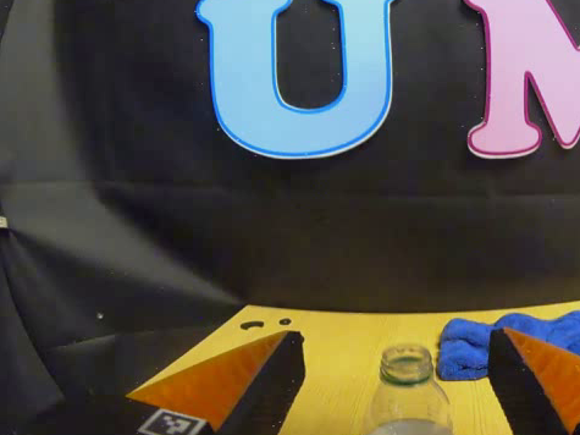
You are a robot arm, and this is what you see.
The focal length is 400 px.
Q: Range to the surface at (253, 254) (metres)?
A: 0.665 metres.
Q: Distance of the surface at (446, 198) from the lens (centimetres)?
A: 52.8 centimetres.
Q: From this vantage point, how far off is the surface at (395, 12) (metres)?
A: 0.456 metres.
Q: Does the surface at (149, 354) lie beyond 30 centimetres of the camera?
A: Yes.
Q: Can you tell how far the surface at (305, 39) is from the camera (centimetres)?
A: 49.9 centimetres.
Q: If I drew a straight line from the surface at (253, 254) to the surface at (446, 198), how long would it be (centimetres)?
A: 33.3 centimetres.
